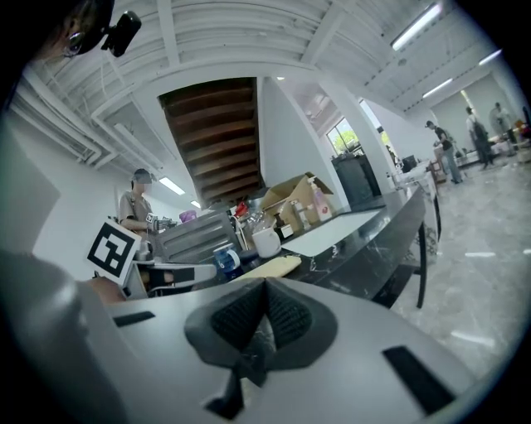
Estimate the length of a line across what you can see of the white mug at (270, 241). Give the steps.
Actual span ~ 9.0 cm
Endpoints: (255, 248), (279, 238)
Apparent span = sqrt((279 - 255)**2 + (248 - 238)**2) = 26 px
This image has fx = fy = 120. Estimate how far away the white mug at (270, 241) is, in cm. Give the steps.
Depth = focal length * actual span / apparent span = 120 * 9.0 / 26 = 41.5 cm
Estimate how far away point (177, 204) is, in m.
2.988
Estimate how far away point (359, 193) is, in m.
1.256
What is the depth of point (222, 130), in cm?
158.6
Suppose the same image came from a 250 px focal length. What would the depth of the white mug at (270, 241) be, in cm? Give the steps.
Depth = focal length * actual span / apparent span = 250 * 9.0 / 26 = 86.5 cm
